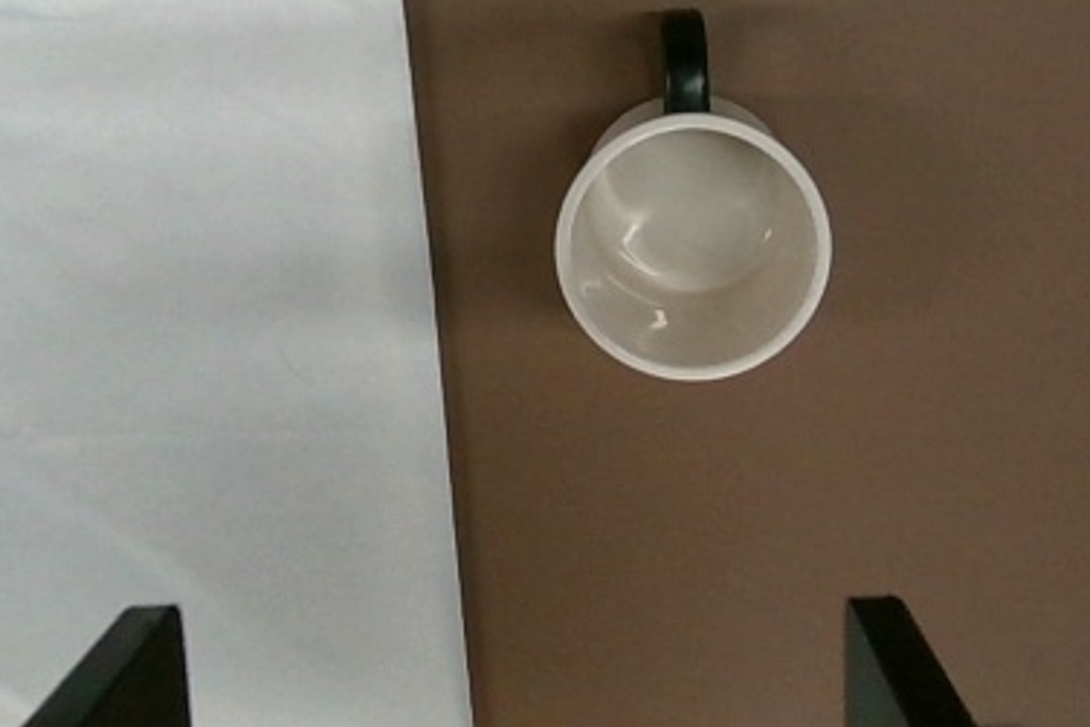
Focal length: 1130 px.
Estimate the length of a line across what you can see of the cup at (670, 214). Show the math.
Real size ≈ 10.0 cm
Edge pixels: (611, 128), (769, 358)
Apparent size = √((769 − 611)² + (358 − 128)²) = 279 px
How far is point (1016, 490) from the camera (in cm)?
48.8
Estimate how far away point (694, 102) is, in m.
0.395
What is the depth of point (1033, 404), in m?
0.478
